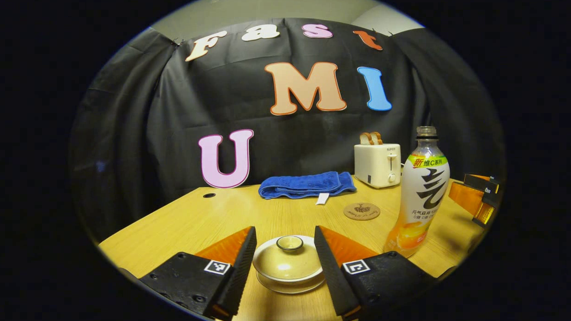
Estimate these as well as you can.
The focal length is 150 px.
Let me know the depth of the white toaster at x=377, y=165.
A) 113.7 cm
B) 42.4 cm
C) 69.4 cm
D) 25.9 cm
B
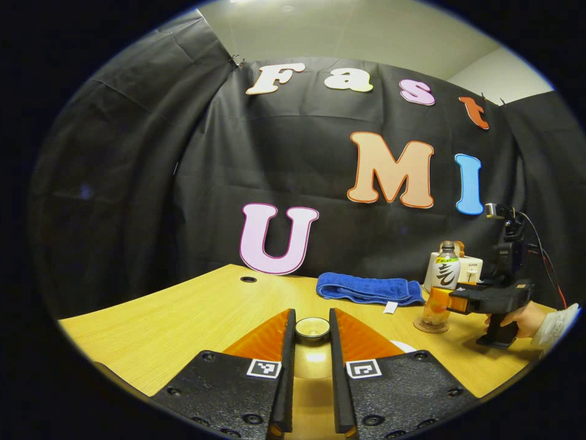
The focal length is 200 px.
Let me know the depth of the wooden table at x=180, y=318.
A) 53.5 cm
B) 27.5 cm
B
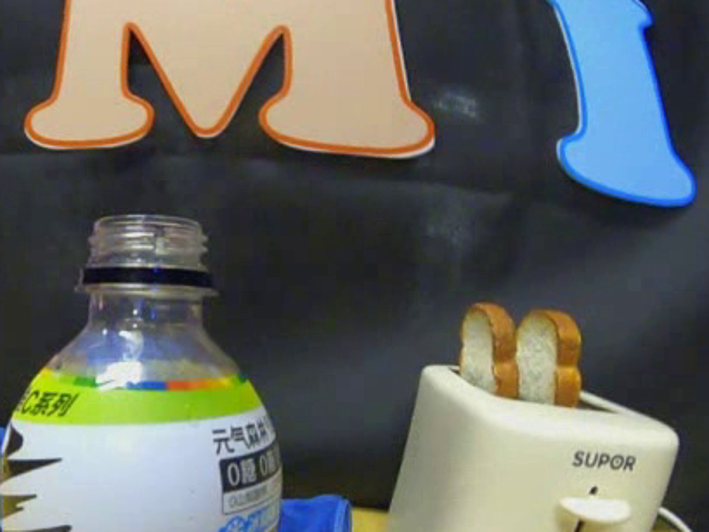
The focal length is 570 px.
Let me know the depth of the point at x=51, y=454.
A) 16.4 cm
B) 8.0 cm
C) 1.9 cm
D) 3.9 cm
B
